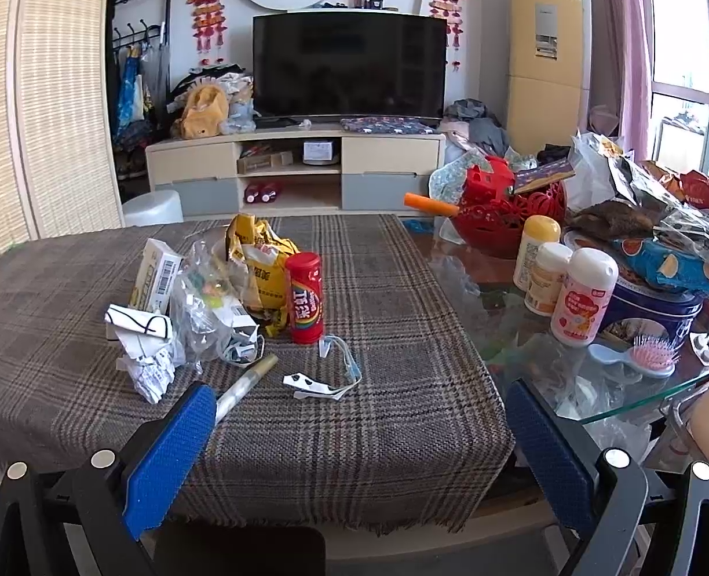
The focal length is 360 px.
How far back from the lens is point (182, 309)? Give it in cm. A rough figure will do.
Roughly 31 cm from the viewpoint.
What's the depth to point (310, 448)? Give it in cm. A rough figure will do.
Somewhere near 25 cm.
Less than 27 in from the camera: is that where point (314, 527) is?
Yes
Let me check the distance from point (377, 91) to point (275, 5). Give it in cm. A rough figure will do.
About 85 cm apart.
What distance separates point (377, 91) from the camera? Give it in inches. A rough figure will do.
Depth: 71 in.
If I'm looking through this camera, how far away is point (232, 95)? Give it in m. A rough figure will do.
Roughly 1.62 m from the viewpoint.
